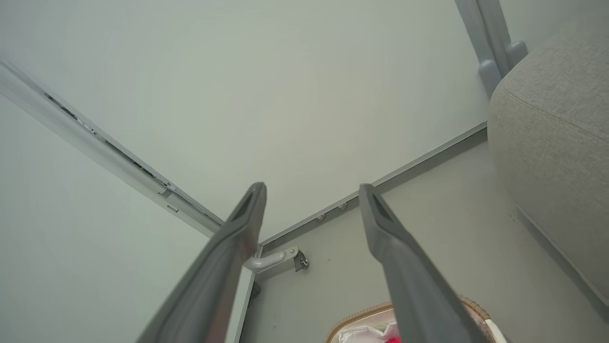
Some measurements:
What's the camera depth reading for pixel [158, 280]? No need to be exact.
573mm
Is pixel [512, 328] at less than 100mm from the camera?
No
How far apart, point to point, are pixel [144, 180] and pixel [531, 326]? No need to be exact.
919mm
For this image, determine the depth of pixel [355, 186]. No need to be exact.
728mm
